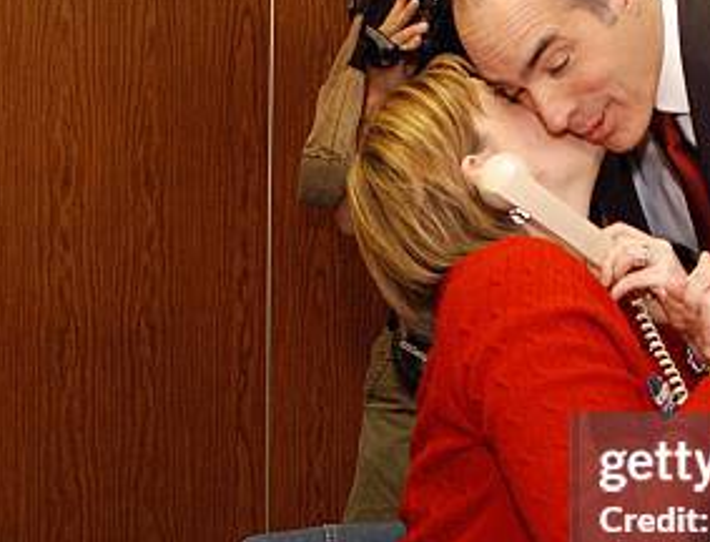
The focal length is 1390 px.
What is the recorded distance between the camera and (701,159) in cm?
170

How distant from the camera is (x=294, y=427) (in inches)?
121

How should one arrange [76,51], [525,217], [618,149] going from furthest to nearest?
[76,51]
[618,149]
[525,217]

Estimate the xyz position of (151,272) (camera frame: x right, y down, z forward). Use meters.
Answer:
(-0.40, 0.00, 2.79)

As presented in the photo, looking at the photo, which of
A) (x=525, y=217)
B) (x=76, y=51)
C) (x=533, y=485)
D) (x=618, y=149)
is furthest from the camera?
(x=76, y=51)

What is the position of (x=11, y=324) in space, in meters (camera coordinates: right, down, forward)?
(-0.63, 0.10, 2.61)

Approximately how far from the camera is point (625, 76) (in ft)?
5.51

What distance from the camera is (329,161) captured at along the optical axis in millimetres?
2713

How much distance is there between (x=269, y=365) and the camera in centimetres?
300

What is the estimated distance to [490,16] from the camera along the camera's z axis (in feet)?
5.47

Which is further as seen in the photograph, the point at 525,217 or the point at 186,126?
the point at 186,126

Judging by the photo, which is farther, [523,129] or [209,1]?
[209,1]

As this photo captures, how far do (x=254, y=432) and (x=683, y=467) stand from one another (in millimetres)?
1844

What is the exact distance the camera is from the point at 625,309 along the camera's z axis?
1430mm

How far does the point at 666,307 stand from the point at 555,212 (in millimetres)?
156

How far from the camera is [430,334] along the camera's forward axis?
4.76 ft

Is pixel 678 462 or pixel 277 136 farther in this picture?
pixel 277 136

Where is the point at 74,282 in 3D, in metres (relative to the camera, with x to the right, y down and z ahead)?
(-0.53, 0.02, 2.69)

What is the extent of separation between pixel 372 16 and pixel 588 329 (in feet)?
5.40

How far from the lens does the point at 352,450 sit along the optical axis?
3.17 metres

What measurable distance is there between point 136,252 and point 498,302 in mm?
1623

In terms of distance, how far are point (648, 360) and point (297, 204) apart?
1740mm

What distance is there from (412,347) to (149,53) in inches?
31.2
